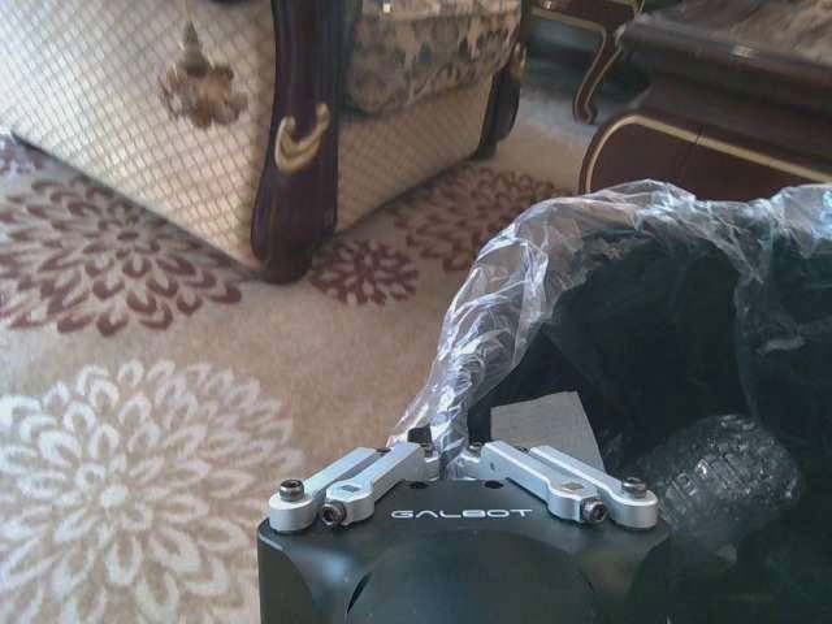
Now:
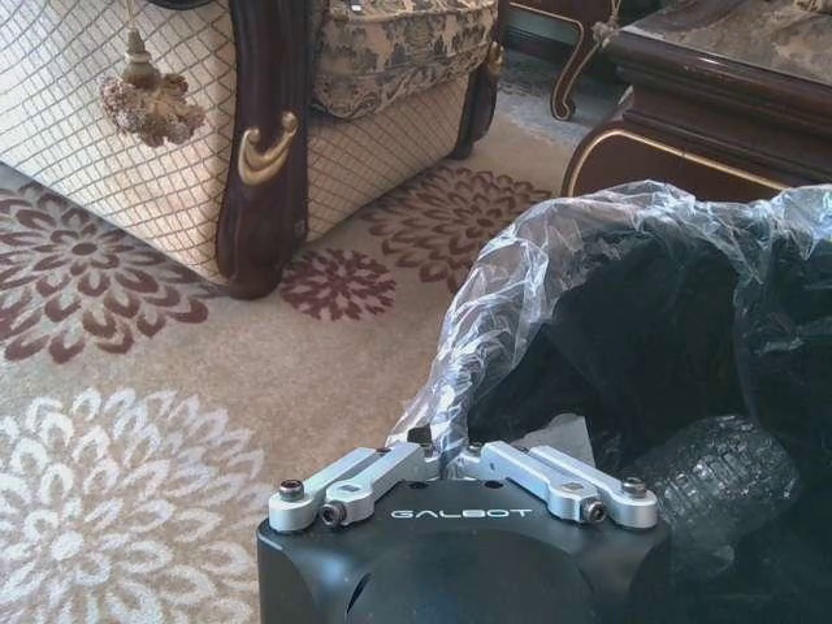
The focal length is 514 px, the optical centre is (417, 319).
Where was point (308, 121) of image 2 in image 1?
[339, 114]
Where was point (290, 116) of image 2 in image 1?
[323, 108]
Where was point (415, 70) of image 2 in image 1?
[441, 68]
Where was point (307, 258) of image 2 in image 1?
[335, 248]
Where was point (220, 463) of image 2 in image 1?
[252, 429]
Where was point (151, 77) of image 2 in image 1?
[202, 65]
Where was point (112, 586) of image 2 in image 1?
[154, 533]
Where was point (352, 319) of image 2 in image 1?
[378, 304]
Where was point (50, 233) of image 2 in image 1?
[96, 221]
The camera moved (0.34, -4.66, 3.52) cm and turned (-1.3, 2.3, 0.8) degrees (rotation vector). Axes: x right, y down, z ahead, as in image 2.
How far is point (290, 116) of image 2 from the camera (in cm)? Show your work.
Same point in image 1: (323, 108)
Lens distortion: small
Corrected for the turn = (323, 108) rotated by (1.3, -2.3, -0.8) degrees = (297, 94)
Parallax in y = 94 - 116 = -22 px
Pixels from centre = 94 - 319 = -225 px
Depth = (focal length * move down - pixels from centre * move ahead) / parallax = (514 * (-4.66) - (-225) * 3.52) / (-22) = (-2395.24 - (-792)) / (-22) = -1603.24 / (-22) = 72.9 cm
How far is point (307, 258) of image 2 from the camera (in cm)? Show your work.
Same point in image 1: (335, 248)
Lens distortion: small
Corrected for the turn = (335, 248) rotated by (1.3, -2.3, -0.8) degrees = (312, 237)
Parallax in y = 237 - 258 = -21 px
Pixels from centre = 237 - 319 = -82 px
Depth = (focal length * move down - pixels from centre * move ahead) / parallax = (514 * (-4.66) - (-82) * 3.52) / (-21) = (-2395.24 - (-288.64)) / (-21) = -2106.6 / (-21) = 100.3 cm
